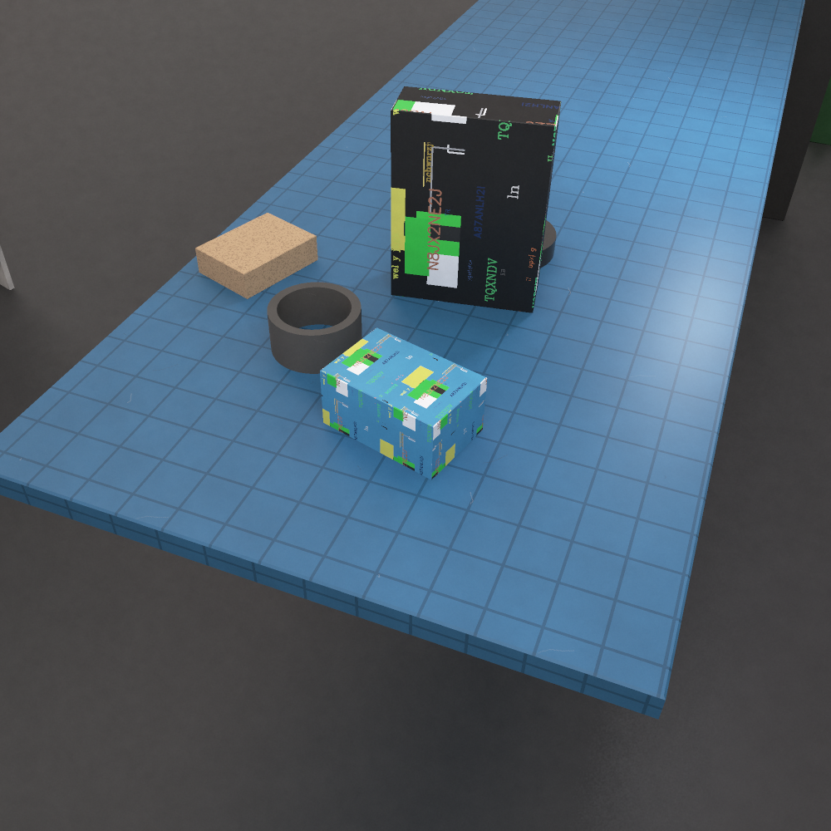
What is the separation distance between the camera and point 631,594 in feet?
2.303

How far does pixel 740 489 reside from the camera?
186.2 cm

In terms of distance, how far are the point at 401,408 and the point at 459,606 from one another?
0.583 feet

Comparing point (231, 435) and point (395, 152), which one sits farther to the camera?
point (395, 152)

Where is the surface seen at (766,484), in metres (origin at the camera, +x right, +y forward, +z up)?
(0.739, 1.874, -0.146)

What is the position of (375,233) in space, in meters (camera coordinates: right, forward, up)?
(-0.050, 1.115, 0.228)

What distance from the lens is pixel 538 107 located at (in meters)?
0.878

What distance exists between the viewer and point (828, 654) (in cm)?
156.4

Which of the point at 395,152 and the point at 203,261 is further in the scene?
the point at 203,261

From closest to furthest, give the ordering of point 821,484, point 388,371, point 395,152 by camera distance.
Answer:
point 388,371
point 395,152
point 821,484

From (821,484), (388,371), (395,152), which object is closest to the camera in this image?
(388,371)

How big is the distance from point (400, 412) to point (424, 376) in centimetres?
5.1

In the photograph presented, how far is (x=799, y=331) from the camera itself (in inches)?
90.22

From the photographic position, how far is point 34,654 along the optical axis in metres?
1.538

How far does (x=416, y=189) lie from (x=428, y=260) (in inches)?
3.33

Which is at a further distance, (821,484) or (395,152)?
(821,484)

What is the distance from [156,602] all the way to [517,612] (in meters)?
1.102

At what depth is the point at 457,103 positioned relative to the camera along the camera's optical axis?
2.896 ft

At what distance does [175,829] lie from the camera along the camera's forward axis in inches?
51.90

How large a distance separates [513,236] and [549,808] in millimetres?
894

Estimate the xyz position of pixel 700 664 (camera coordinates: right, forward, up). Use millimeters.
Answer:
(494, 1545, -432)

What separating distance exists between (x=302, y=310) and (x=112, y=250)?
1783mm

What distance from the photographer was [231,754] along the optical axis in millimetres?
1407
